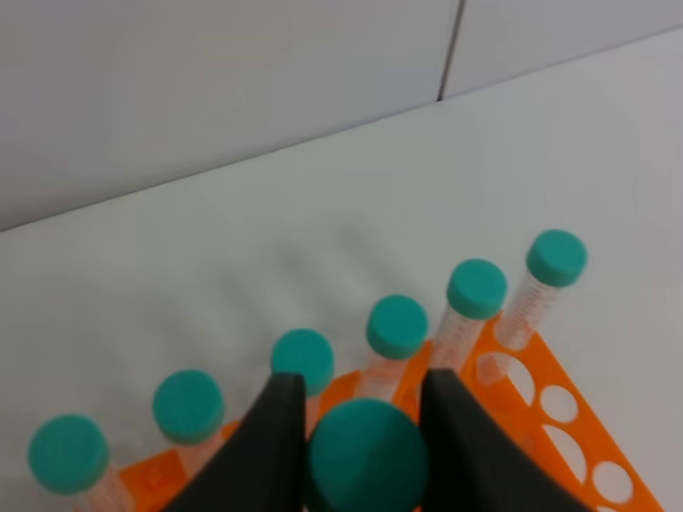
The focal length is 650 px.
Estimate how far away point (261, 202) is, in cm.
39.7
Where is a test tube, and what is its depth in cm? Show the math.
Position in the image: (397, 324)
Edge pixels: (369, 344), (416, 351)
Size in pixels = sqrt((416 - 369)^2 + (351 - 344)^2) = 48 px
Actual size ≈ 1.7 cm
Distance from the camera = focal length * actual size / size in pixels = 650 * 1.7 / 48 = 23.0 cm
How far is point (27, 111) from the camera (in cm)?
32.6
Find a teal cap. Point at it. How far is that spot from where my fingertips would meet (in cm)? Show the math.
Where the fingertips would meet: pixel (365, 417), depth ≈ 12.4 cm
Teal cap: pixel (67, 450), depth ≈ 18.6 cm
Ahead = object depth - fingertip depth = 18.6 - 12.4 = 6.2 cm
Right of the fingertips ≈ -8.3 cm
Down from the fingertips ≈ 2.4 cm
Distance = sqrt(ahead^2 + right^2 + down^2) = sqrt(6.2^2 + (-8.3)^2 + 2.4^2) = 10.6 cm
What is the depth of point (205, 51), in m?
0.347
